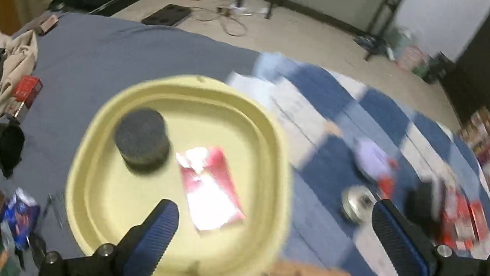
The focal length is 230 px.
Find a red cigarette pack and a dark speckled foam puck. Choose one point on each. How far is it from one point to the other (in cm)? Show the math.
Red cigarette pack: at (211, 189), depth: about 24.6 cm
Dark speckled foam puck: at (141, 139), depth: about 23.1 cm
Offset across the image: about 9.6 cm
Depth offset = 24.6 - 23.1 = 1.5 cm
Total distance = sqrt(offset across the image^2 + depth offset^2) = sqrt(9.6^2 + 1.5^2) = 9.7 cm
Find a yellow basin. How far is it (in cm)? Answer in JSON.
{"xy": [90, 159], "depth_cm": 21.4}
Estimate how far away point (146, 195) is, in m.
0.240
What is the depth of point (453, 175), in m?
0.382
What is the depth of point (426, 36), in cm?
169.7
